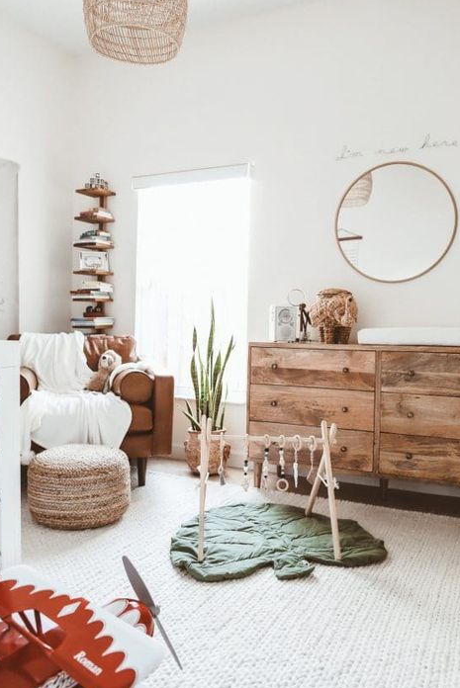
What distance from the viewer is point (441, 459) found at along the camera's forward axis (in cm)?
269

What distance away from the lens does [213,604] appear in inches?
74.6

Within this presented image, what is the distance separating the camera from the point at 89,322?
4.06 metres

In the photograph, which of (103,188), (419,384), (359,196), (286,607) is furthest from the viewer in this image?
(103,188)

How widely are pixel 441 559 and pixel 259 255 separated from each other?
213 centimetres

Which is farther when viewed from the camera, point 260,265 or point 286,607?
point 260,265

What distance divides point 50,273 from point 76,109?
133 cm

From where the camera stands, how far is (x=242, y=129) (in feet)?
12.2

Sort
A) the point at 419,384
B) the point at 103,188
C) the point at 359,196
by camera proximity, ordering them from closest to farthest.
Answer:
1. the point at 419,384
2. the point at 359,196
3. the point at 103,188

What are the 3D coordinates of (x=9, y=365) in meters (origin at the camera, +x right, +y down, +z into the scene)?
(-0.58, 0.06, 1.48)

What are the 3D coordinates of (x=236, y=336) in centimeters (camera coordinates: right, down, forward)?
(5, -5, 379)

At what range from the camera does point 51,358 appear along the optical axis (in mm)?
3548

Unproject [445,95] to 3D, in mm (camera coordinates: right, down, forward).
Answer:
(1234, -1425, 3135)

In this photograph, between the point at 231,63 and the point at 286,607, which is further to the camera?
the point at 231,63

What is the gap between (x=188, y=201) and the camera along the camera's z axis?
12.9 feet

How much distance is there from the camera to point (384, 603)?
6.28ft

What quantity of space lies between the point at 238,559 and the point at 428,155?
2.44m

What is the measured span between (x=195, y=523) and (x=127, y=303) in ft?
6.79

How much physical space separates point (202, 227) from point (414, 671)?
2989mm

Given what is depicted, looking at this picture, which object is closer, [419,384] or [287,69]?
[419,384]

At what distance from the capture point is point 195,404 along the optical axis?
12.6 ft

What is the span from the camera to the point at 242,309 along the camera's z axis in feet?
12.4

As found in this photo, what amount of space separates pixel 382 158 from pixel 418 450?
174 cm
